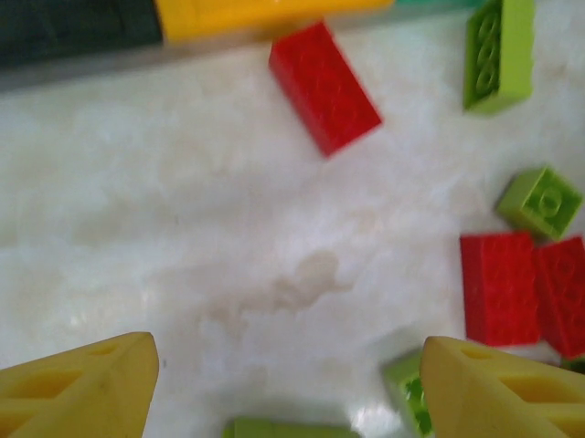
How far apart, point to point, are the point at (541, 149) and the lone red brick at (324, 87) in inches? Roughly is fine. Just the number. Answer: 6
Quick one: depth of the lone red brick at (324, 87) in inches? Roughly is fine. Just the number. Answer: 7
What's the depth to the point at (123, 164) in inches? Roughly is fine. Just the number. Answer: 7
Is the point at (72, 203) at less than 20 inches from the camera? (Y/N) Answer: Y
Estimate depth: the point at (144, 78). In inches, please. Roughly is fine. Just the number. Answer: 8
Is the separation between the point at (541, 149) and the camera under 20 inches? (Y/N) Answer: Y
